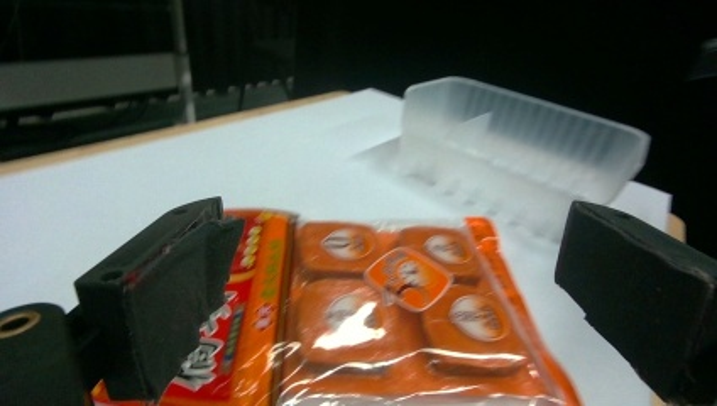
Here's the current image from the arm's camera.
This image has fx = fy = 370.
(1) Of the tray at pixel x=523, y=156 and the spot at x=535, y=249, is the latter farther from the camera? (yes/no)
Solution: no
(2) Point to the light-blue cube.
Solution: not found
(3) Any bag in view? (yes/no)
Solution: yes
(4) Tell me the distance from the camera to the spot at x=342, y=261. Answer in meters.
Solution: 0.261 m
